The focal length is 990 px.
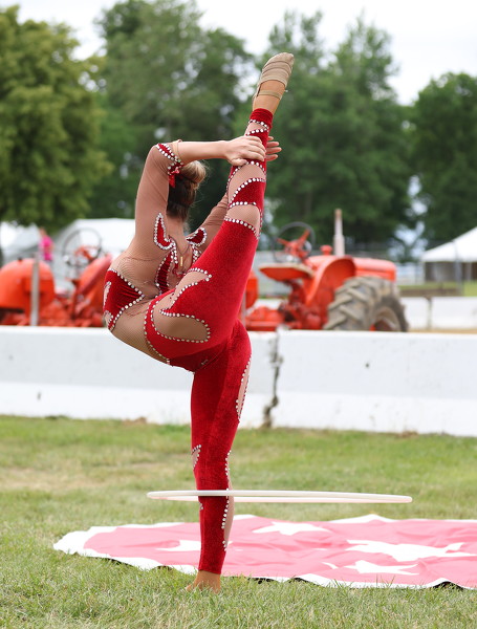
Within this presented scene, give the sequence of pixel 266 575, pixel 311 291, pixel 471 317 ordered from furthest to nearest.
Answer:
pixel 471 317 > pixel 311 291 > pixel 266 575

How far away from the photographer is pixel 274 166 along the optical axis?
61219 mm

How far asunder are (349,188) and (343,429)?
53.6 metres

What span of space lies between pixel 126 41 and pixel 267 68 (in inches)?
2758

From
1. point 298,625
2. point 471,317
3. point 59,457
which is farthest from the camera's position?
point 471,317

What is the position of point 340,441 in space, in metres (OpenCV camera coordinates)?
(0.84, 1.05, 8.19)

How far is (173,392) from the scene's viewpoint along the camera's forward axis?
356 inches

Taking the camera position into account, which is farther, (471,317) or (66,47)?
(66,47)

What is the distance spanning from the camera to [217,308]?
3682mm

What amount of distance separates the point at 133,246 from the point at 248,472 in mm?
3685

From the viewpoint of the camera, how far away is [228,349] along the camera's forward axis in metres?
3.98

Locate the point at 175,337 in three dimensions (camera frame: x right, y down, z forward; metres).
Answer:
(-0.24, 0.08, 3.71)

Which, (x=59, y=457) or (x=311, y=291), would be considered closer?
(x=59, y=457)

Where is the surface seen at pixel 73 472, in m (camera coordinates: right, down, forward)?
(-1.22, 1.17, 7.35)

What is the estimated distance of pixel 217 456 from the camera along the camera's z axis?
394 cm

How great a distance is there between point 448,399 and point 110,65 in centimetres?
6324

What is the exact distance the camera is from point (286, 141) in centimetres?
6131

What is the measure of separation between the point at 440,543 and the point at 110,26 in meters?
74.5

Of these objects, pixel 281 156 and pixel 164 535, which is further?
pixel 281 156

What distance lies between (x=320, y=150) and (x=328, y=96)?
326cm

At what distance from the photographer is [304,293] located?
12.1 metres

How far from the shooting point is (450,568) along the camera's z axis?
176 inches

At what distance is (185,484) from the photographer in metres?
6.85
